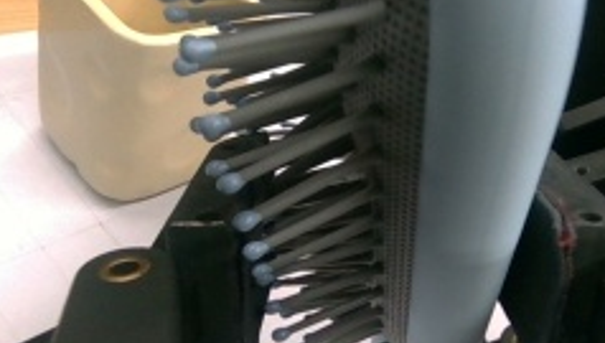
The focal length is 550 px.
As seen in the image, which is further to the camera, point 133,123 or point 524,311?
point 133,123

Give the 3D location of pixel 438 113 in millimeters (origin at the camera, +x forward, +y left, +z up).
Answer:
(67, -17, 7)

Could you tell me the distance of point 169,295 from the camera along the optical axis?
0.234 ft

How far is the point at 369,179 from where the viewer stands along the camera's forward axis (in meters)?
0.083

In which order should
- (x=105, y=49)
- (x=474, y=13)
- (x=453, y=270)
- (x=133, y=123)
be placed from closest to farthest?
(x=474, y=13)
(x=453, y=270)
(x=105, y=49)
(x=133, y=123)

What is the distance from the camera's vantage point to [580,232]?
7.7 cm

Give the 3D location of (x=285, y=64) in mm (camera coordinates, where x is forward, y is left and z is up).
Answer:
(82, 2, 15)

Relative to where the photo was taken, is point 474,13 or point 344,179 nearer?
point 474,13

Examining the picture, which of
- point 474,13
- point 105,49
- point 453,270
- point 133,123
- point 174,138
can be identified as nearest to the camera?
point 474,13

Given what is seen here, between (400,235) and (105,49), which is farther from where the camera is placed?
(105,49)

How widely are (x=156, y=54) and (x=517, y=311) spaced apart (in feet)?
0.612

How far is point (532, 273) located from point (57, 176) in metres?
0.274

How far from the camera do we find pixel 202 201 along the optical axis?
3.45 inches

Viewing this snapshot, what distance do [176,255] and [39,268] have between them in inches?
8.36

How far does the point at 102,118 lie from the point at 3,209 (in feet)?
0.238

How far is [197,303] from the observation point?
0.275 ft

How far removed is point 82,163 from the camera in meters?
0.290

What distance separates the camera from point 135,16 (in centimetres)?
31.5

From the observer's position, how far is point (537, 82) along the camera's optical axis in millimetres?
62

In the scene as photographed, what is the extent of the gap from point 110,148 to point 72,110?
0.089ft

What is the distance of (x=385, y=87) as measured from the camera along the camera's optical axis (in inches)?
2.92

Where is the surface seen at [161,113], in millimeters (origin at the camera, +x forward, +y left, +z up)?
(260, 63, 26)
